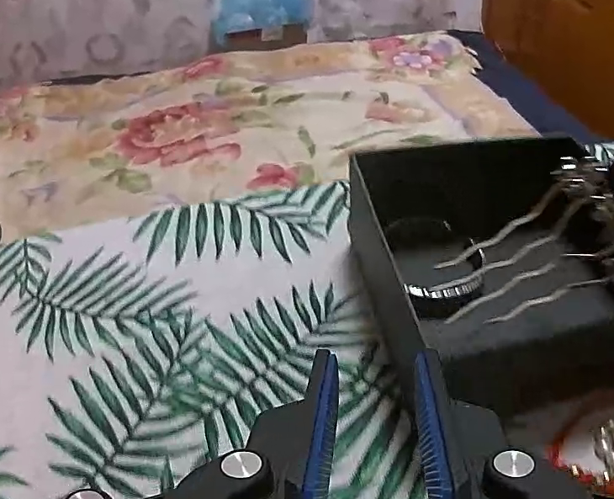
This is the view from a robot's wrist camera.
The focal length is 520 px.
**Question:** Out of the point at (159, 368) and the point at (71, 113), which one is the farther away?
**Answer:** the point at (71, 113)

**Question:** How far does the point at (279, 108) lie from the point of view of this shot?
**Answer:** 1099 mm

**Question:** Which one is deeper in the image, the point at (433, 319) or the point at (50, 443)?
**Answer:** the point at (433, 319)

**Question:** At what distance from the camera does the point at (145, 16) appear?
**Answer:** 1804 mm

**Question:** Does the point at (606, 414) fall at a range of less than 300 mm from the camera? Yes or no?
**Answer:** yes

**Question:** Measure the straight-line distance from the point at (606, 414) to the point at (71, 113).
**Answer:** 1259 mm

